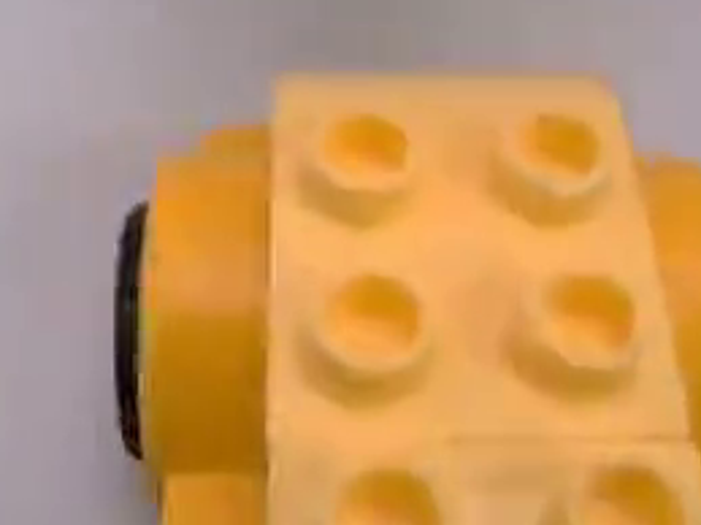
Question: So which is further, point column 561, row 274 or point column 125, row 58?
Answer: point column 125, row 58

Question: does the camera sit more than 6 centimeters from point column 645, row 304
Answer: yes

Question: Tell me if point column 17, row 247 is farther away than point column 339, row 458.
Answer: yes

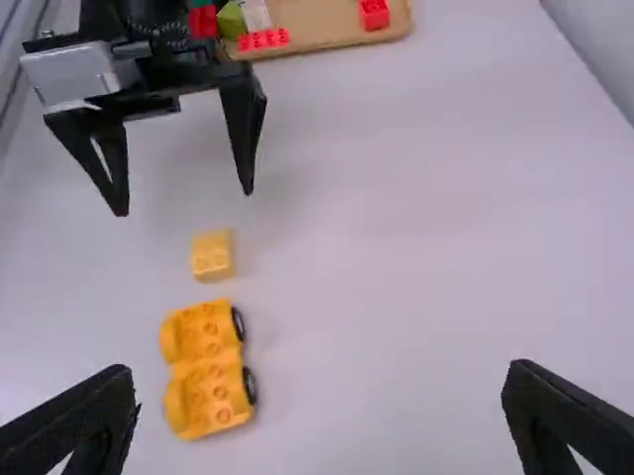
Question: So which is further, point column 94, row 450 or point column 524, row 136?
Answer: point column 524, row 136

Question: does the camera sit more than 29 centimeters from point column 450, row 202
Answer: yes

Question: Tell me if point column 164, row 438 is farther away than point column 51, row 172.
Answer: no

